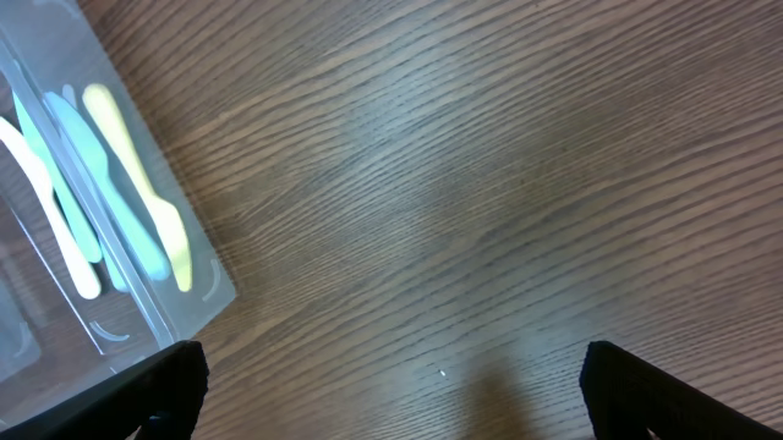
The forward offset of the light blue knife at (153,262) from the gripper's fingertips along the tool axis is 20.9 centimetres.
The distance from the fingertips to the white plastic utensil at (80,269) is 36.5 centimetres.
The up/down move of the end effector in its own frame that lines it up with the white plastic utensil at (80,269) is 11.2 centimetres down.
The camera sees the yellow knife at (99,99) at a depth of 30.3 centimetres.
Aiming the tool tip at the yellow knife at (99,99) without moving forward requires 22.4 centimetres to the left and 2.9 centimetres up.
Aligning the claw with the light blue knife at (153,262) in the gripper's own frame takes 19.5 centimetres to the left and 9.7 centimetres down.
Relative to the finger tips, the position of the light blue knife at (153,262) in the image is higher.
